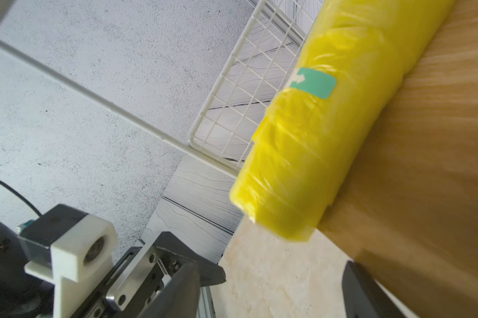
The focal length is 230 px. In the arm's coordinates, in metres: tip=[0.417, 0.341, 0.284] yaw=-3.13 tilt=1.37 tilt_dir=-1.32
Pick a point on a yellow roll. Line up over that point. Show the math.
Yellow roll: pixel (388, 4)
Spot straight below the gripper: (314, 282)
Error right in the image ≈ 0.085 m
Error up in the image ≈ 0.072 m
Image right, in the arm's axes = (cos(yaw), sin(yaw)) = (cos(-3.13), sin(-3.13)) = (-1.000, -0.012)
Image up, in the arm's axes = (-sin(yaw), cos(yaw)) = (0.012, -1.000)
Move = error right × image right + error up × image up = 0.085 × (-1.000, -0.012) + 0.072 × (0.012, -1.000) = (-0.084, -0.073) m
Target = tip + move = (0.417, 0.341) + (-0.084, -0.073) = (0.333, 0.268) m
Distance to move = √((-0.084)² + (-0.073)²) = 0.111 m
Lined up before the move (within 0.02 m)? 0.111 ≥ 0.02, so no
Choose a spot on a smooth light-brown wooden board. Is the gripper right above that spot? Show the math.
Smooth light-brown wooden board: pixel (467, 209)
Spot straight below the gripper: (314, 282)
Error right in the image ≈ 0.067 m
Error up in the image ≈ 0.005 m
Image right, in the arm's axes = (cos(yaw), sin(yaw)) = (cos(-3.13), sin(-3.13)) = (-1.000, -0.012)
Image up, in the arm's axes = (-sin(yaw), cos(yaw)) = (0.012, -1.000)
Move = error right × image right + error up × image up = 0.067 × (-1.000, -0.012) + 0.005 × (0.012, -1.000) = (-0.067, -0.006) m
Target = tip + move = (0.417, 0.341) + (-0.067, -0.006) = (0.350, 0.335) m
Distance to move = √((-0.067)² + (-0.006)²) = 0.067 m
Lined up (within 0.02 m)? 0.067 ≥ 0.02, so no
